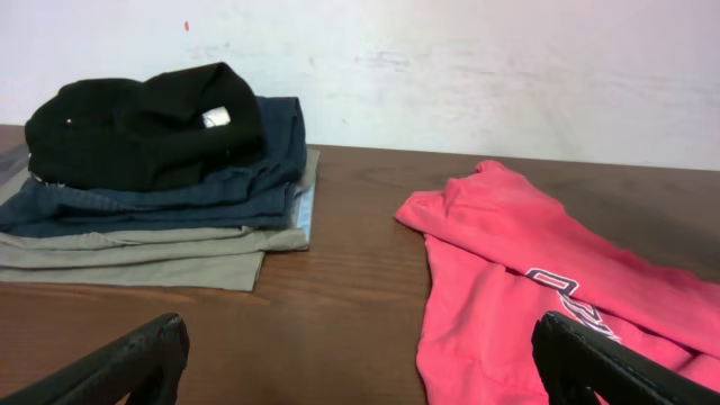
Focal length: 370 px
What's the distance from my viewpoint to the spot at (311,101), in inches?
I'd estimate 22.5 in.
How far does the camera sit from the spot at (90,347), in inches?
10.3 in.
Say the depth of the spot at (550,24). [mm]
About 528 mm.
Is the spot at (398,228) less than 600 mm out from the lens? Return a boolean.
True
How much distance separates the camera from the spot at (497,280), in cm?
That's 34.9 cm.
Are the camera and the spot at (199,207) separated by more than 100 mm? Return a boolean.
True
